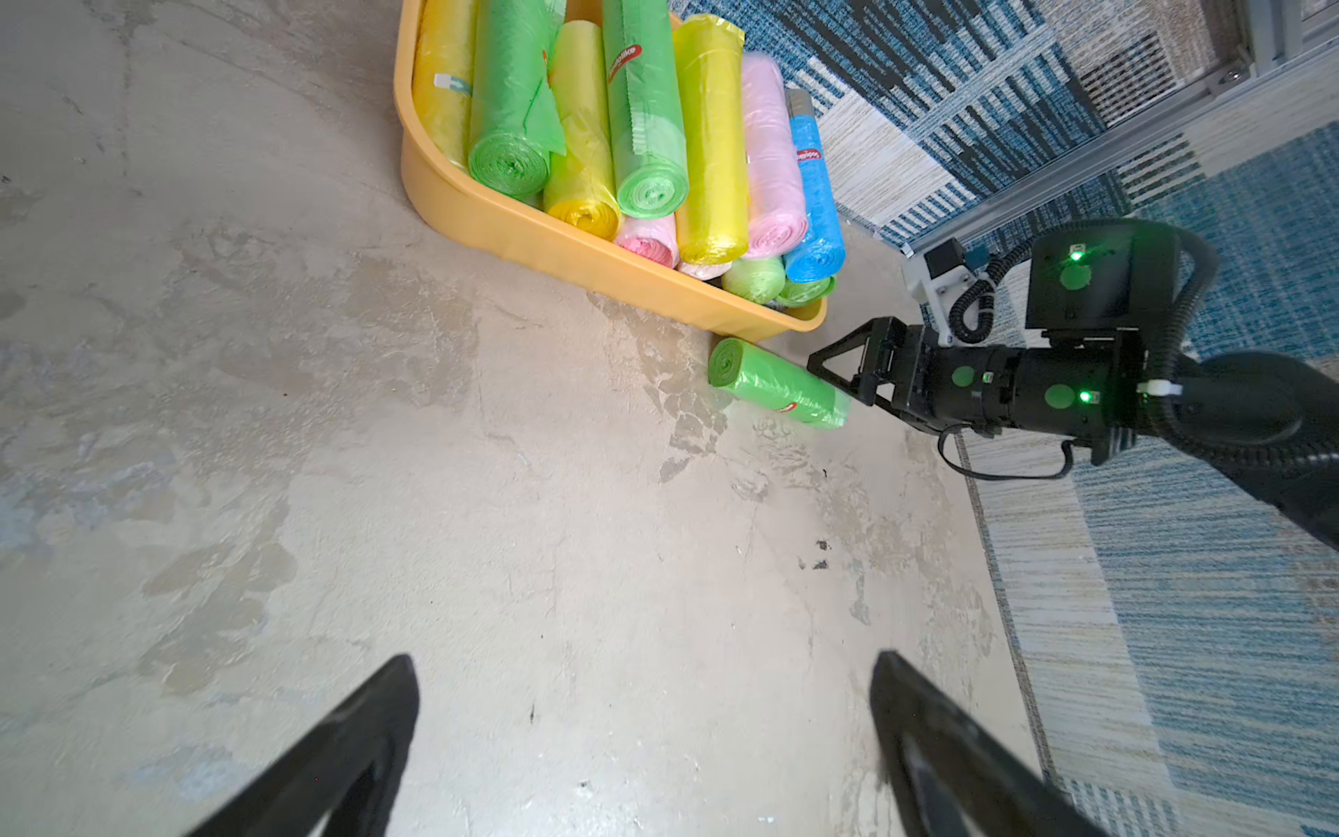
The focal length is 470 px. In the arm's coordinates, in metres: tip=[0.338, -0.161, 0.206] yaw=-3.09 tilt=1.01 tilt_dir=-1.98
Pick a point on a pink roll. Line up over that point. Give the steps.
Pink roll: at (778, 219)
Spot straight below the gripper: (434, 638)
Gap right in the picture ≈ 0.149 m
Gap up in the picture ≈ 0.236 m
Picture right, in the arm's axes = (cos(yaw), sin(yaw)) = (cos(-3.09), sin(-3.09)) = (-0.999, -0.052)
Picture up, in the arm's axes = (-sin(yaw), cos(yaw)) = (0.052, -0.999)
Move = gap right * picture right + gap up * picture up = 0.149 * (-0.999, -0.052) + 0.236 * (0.052, -0.999) = (-0.137, -0.244) m
Goal = tip + move = (0.338, -0.161) + (-0.137, -0.244) = (0.201, -0.405) m
Distance to move = sqrt((-0.137)^2 + (-0.244)^2) = 0.280 m
Lined up already (within 0.02 m)? 0.280 >= 0.02, so no
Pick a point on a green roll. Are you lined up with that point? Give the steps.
Green roll: at (746, 370)
Spot straight below the gripper: (434, 638)
Gap right in the picture ≈ 0.195 m
Gap up in the picture ≈ 0.177 m
Picture right, in the arm's axes = (cos(yaw), sin(yaw)) = (cos(-3.09), sin(-3.09)) = (-0.999, -0.052)
Picture up, in the arm's axes = (-sin(yaw), cos(yaw)) = (0.052, -0.999)
Move = gap right * picture right + gap up * picture up = 0.195 * (-0.999, -0.052) + 0.177 * (0.052, -0.999) = (-0.186, -0.187) m
Goal = tip + move = (0.338, -0.161) + (-0.186, -0.187) = (0.152, -0.348) m
Distance to move = sqrt((-0.186)^2 + (-0.187)^2) = 0.264 m
Lined up (within 0.02 m)? 0.264 >= 0.02, so no
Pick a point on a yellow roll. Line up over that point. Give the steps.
Yellow roll: at (708, 39)
Spot straight below the gripper: (434, 638)
Gap right in the picture ≈ 0.082 m
Gap up in the picture ≈ 0.326 m
Picture right, in the arm's axes = (cos(yaw), sin(yaw)) = (cos(-3.09), sin(-3.09)) = (-0.999, -0.052)
Picture up, in the arm's axes = (-sin(yaw), cos(yaw)) = (0.052, -0.999)
Move = gap right * picture right + gap up * picture up = 0.082 * (-0.999, -0.052) + 0.326 * (0.052, -0.999) = (-0.065, -0.330) m
Goal = tip + move = (0.338, -0.161) + (-0.065, -0.330) = (0.273, -0.491) m
Distance to move = sqrt((-0.065)^2 + (-0.330)^2) = 0.336 m
Lined up already (within 0.02 m)? 0.336 >= 0.02, so no
